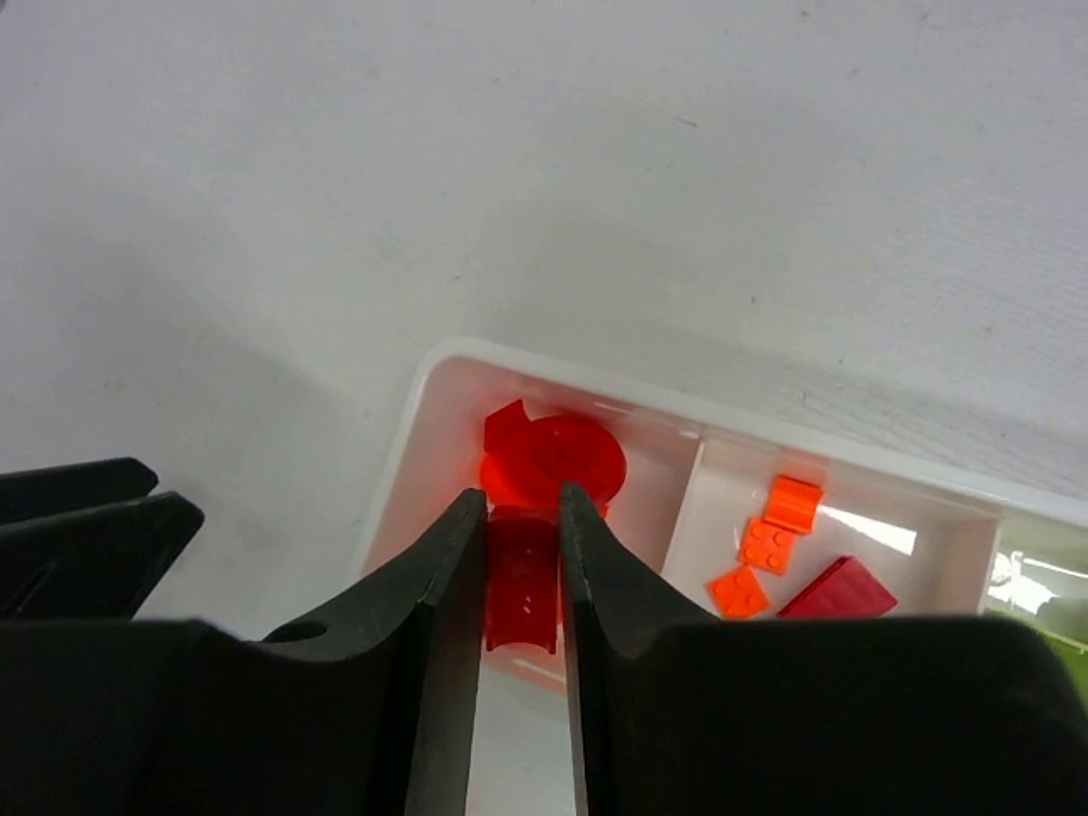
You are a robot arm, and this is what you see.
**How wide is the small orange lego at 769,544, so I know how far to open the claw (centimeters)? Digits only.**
1.6

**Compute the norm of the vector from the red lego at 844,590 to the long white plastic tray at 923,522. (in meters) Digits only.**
0.037

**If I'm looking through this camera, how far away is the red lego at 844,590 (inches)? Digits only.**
8.4

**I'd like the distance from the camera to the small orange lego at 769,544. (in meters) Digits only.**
0.233

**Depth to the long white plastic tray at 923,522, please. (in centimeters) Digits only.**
22.0

